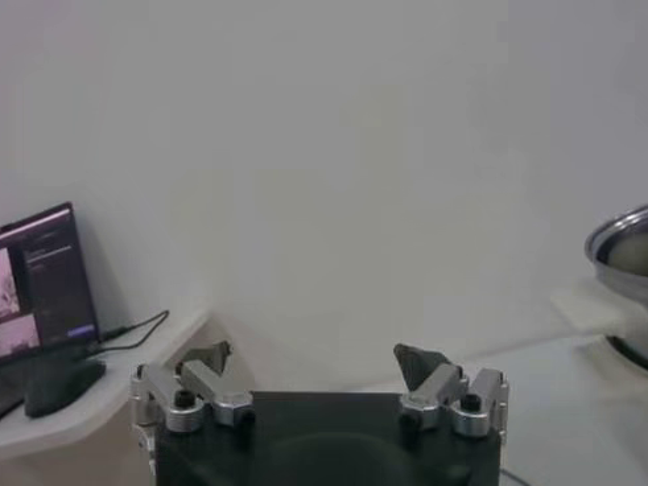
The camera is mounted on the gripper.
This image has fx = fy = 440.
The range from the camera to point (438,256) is 683 millimetres.
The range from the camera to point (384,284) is 701 millimetres.
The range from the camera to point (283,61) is 657 millimetres.
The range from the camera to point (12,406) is 524 millimetres.
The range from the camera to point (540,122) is 631 millimetres.
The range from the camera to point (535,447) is 494 millimetres.
